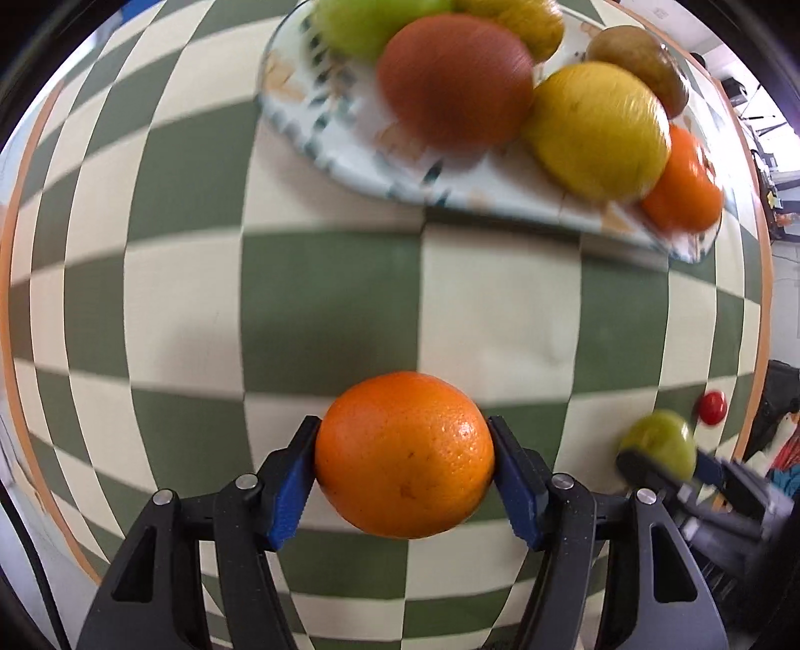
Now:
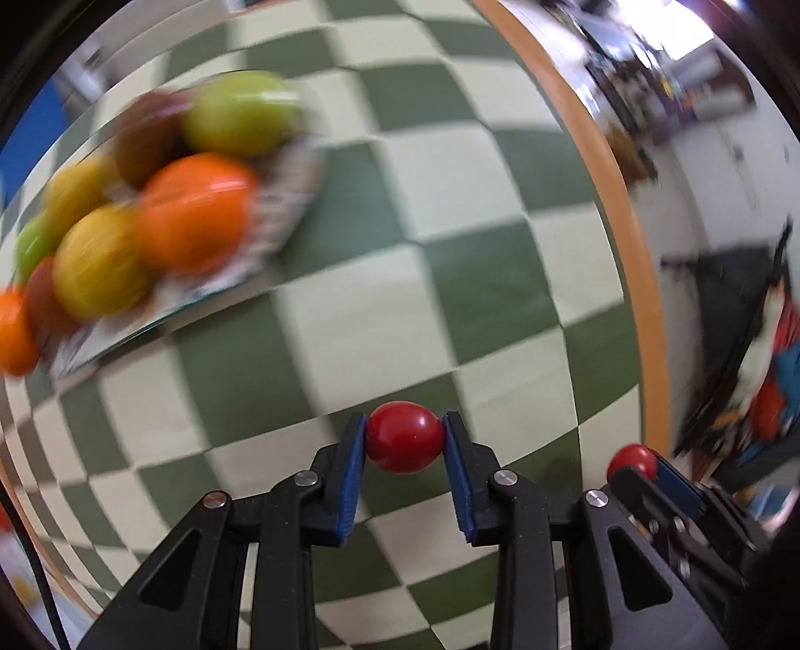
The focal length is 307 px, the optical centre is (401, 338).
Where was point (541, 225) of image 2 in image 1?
[746, 303]
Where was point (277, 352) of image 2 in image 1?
[651, 320]
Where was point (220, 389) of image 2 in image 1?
[601, 334]
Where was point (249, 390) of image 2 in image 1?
[623, 345]
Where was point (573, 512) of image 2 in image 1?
on the gripper
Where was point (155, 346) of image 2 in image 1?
[541, 242]
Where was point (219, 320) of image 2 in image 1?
[623, 262]
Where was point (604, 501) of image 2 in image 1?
on the gripper
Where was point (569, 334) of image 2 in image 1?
[736, 383]
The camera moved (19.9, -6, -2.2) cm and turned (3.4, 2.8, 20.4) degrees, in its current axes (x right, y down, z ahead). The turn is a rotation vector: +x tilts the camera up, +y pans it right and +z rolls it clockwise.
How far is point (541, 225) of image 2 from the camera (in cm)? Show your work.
Same point in image 1: (746, 303)
Lens distortion: too large to triangulate
Depth by eye ≈ 18.8 cm
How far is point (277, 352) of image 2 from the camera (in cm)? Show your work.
Same point in image 1: (651, 320)
Lens distortion: too large to triangulate
Depth by eye ≈ 16.5 cm
